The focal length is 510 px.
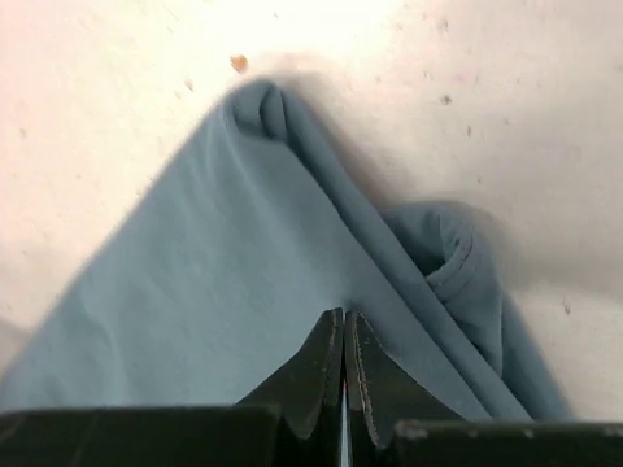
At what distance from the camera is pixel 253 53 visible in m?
0.174

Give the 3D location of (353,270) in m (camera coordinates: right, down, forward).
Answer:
(0.014, 0.012, 0.171)

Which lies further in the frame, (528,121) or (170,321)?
(170,321)

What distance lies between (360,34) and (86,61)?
0.118 meters

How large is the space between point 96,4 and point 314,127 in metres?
0.098

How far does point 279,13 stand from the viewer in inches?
6.46

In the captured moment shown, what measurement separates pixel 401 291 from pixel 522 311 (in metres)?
0.040

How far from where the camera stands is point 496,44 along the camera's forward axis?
0.138 m

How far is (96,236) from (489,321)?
18.5 centimetres

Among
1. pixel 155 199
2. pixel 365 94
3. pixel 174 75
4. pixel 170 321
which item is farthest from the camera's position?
pixel 170 321

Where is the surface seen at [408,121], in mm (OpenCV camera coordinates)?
(30, -34, 157)

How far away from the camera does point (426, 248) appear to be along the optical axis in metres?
0.166

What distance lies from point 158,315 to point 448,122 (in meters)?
0.162

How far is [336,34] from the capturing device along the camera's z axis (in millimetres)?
158

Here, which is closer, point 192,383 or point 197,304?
point 197,304

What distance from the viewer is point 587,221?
0.142 m

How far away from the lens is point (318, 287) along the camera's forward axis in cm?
18.0

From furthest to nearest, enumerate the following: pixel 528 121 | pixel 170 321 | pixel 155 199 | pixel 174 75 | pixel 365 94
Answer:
pixel 170 321 → pixel 155 199 → pixel 174 75 → pixel 365 94 → pixel 528 121

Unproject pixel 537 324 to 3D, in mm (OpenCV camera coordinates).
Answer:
(74, 30, 161)

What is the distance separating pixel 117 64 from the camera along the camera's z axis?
0.668 feet

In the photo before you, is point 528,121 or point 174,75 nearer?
point 528,121

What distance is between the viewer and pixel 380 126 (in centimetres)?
16.2
